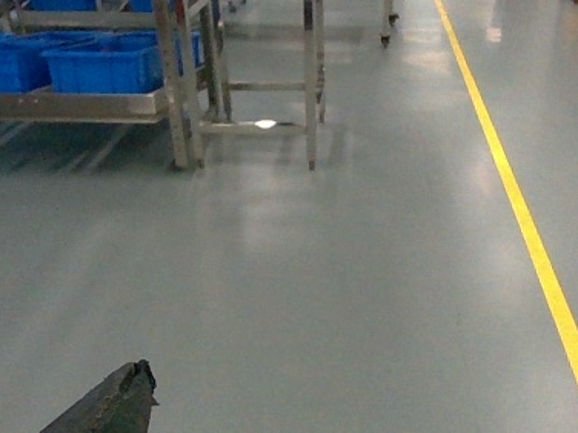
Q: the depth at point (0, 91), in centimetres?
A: Point (0, 91) appears at a camera distance of 240.8 centimetres.
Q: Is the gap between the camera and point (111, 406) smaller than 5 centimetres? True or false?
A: false
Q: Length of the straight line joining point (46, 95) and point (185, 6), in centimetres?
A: From point (46, 95) to point (185, 6) it is 60.0 centimetres.
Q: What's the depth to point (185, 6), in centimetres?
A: The camera sees point (185, 6) at a depth of 231.4 centimetres.
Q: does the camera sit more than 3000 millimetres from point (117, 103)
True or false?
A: false
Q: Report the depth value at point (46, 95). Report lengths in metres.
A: Measured from the camera, point (46, 95) is 2.343 metres away.
